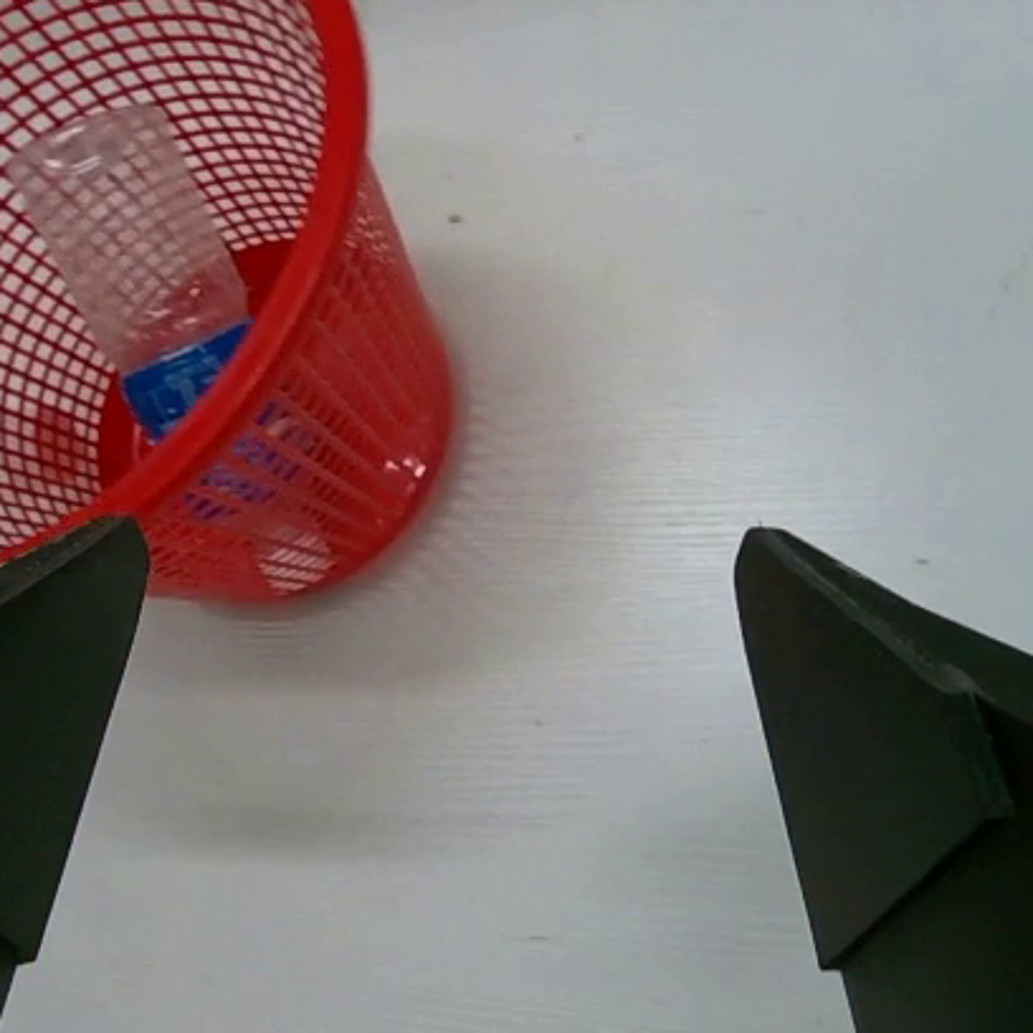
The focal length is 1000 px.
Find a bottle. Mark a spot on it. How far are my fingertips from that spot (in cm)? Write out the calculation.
Where the fingertips would meet: at (437, 551), depth ≈ 14.9 cm
Bottle: at (120, 216), depth ≈ 37.3 cm
Forward = object depth - fingertip depth = 37.3 - 14.9 = 22.4 cm
Right of the fingertips ≈ -12.9 cm
Down from the fingertips ≈ -10.1 cm
Distance = sqrt(forward^2 + right^2 + down^2) = sqrt(22.4^2 + (-12.9)^2 + (-10.1)^2) = 27.8 cm
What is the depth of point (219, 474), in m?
0.279
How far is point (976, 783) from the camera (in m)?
0.079
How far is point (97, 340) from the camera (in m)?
0.385
